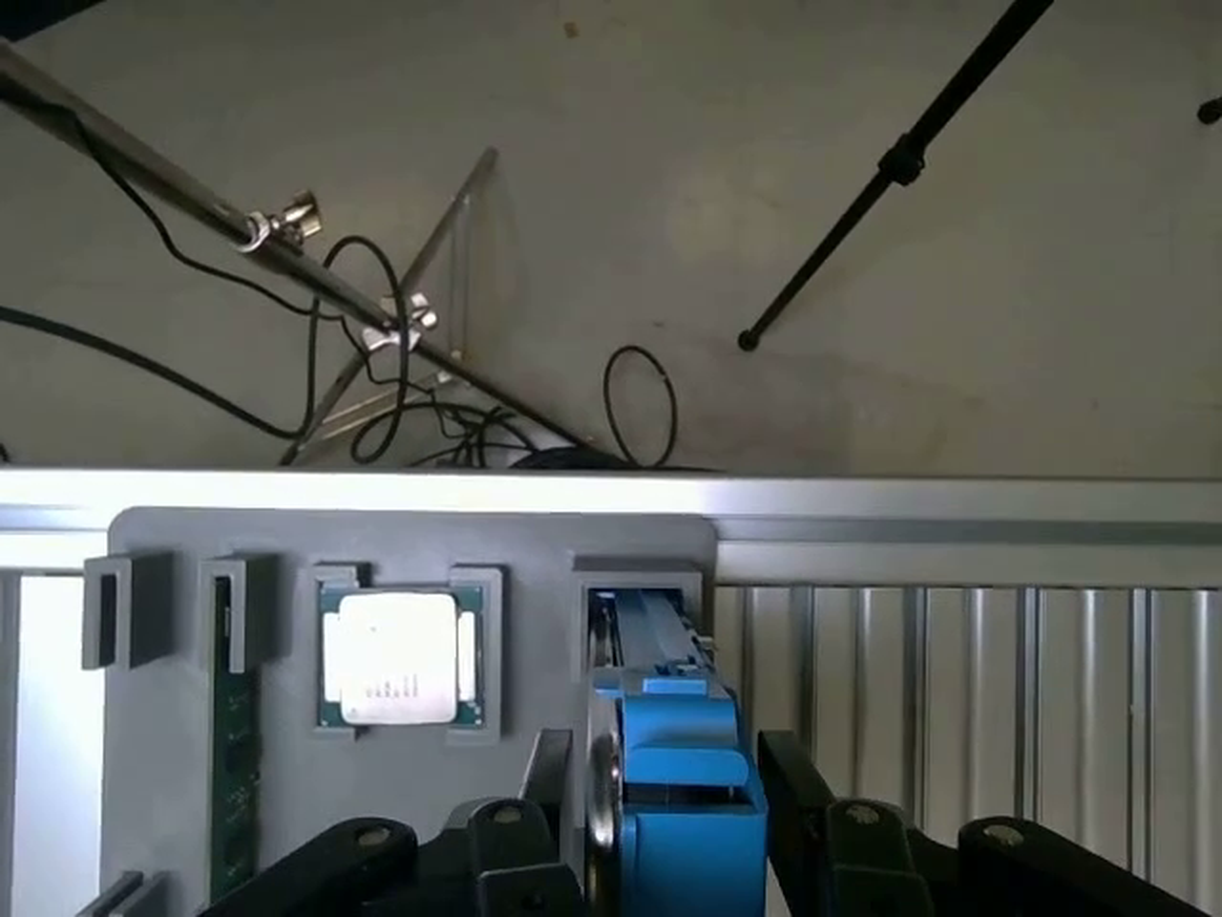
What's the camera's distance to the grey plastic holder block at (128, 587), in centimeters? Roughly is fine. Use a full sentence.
The grey plastic holder block at (128, 587) has a depth from the camera of 23 centimeters.
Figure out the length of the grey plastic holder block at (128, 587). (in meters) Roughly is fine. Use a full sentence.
The physical length of the grey plastic holder block at (128, 587) comes to roughly 0.04 meters.
